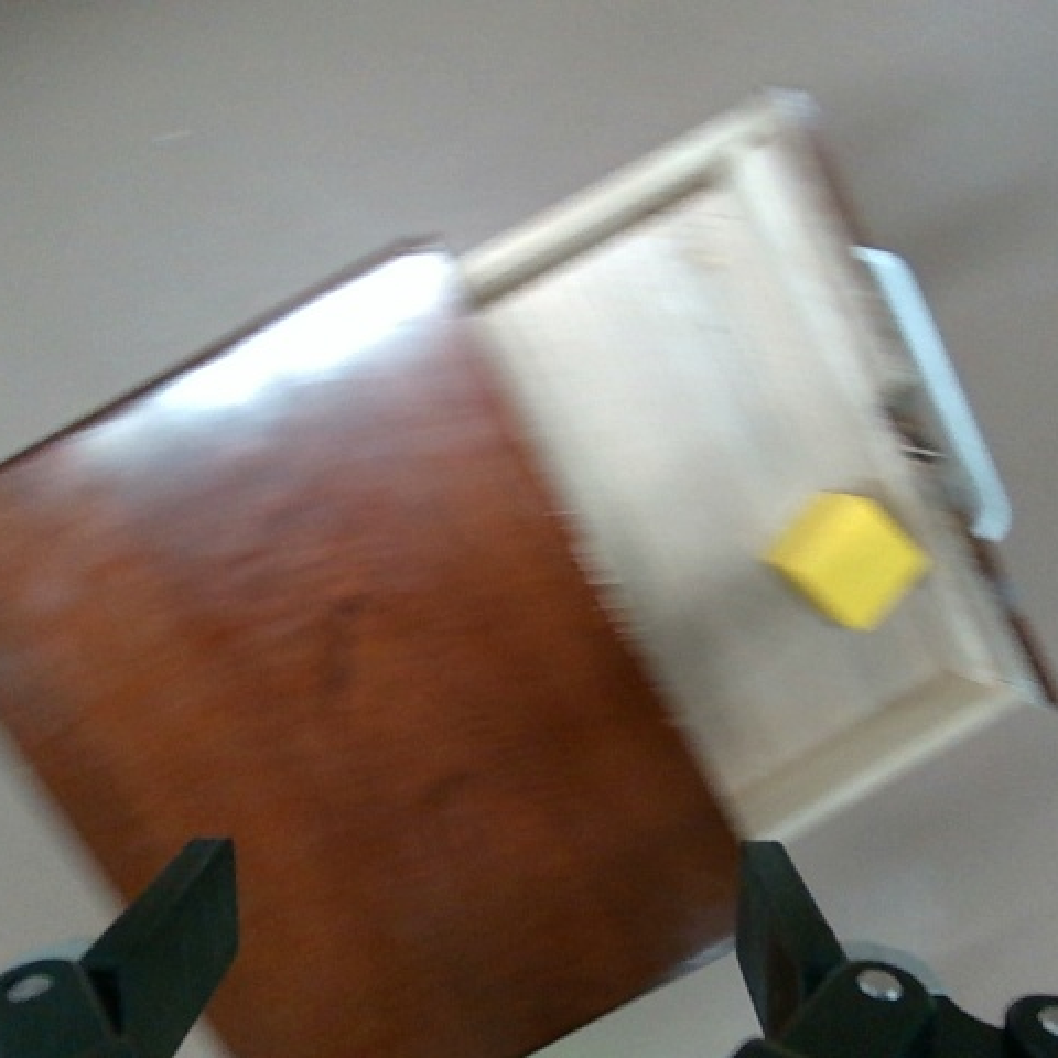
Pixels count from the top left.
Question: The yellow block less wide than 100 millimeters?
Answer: Yep

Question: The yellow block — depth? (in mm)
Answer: Approx. 426 millimeters

